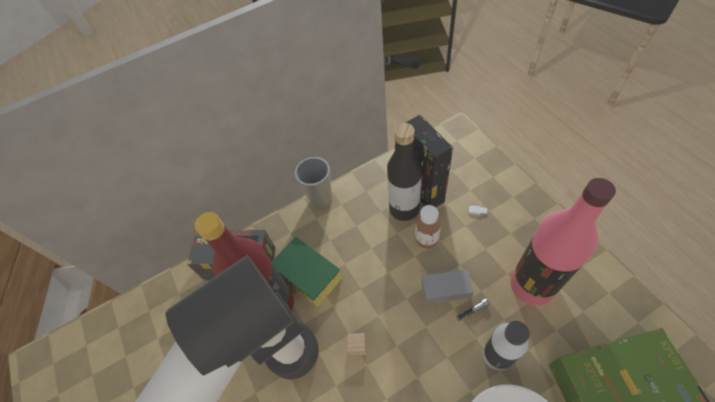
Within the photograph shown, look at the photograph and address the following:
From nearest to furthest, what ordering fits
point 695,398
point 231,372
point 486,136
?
point 231,372, point 695,398, point 486,136

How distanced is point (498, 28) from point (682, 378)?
210.2 cm

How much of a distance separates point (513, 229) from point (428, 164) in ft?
0.722

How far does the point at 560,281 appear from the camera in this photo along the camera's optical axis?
0.617 metres

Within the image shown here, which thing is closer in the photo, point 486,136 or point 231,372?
point 231,372

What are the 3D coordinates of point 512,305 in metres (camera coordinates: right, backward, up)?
(0.265, -0.713, -0.178)

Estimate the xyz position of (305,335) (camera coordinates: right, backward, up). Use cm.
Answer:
(-8.6, -68.4, -22.0)

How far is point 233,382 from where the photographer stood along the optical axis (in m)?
0.689

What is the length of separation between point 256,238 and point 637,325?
0.651 m

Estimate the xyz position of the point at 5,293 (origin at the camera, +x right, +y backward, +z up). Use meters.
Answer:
(-1.108, -1.314, -0.292)

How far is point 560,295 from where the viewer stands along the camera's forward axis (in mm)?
714

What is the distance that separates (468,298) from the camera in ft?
2.382

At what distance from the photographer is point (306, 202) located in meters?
0.864

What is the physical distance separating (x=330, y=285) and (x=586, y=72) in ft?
6.279

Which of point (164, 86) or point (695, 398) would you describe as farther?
point (164, 86)

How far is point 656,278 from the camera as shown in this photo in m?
1.482

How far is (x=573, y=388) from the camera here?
0.591 meters

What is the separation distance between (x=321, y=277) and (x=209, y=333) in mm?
435

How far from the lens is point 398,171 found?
695 millimetres

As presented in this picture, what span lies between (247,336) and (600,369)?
1.751ft

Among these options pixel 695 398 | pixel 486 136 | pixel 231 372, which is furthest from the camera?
pixel 486 136

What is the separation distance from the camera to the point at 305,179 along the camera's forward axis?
821 millimetres
